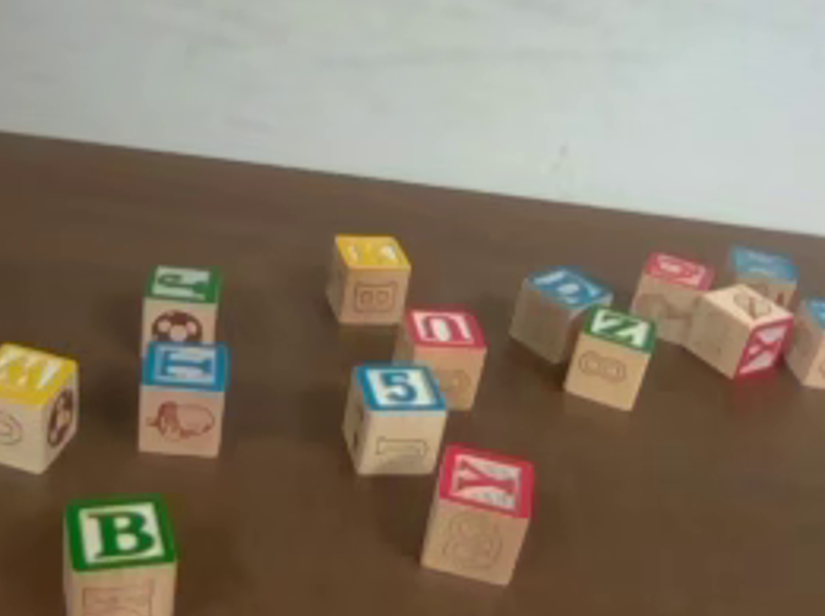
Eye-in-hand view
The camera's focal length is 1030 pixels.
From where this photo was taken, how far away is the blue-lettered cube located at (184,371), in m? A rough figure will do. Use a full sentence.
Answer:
The camera sees the blue-lettered cube located at (184,371) at a depth of 0.37 m.
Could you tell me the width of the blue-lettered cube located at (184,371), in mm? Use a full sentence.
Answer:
The blue-lettered cube located at (184,371) is roughly 29 mm across.
